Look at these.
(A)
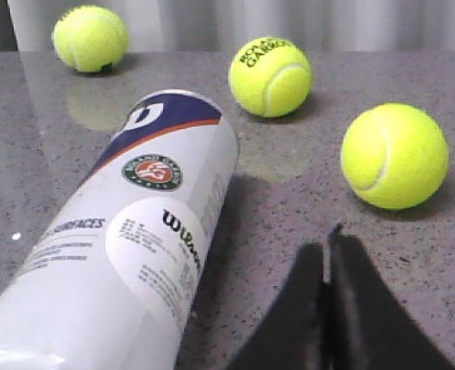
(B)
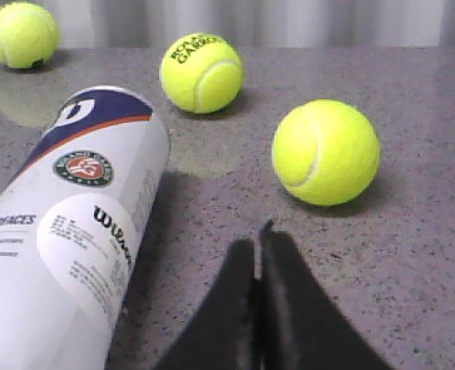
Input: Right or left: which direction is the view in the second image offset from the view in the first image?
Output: right
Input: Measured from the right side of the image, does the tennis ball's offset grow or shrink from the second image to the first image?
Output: shrink
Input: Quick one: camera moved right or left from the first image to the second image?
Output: right
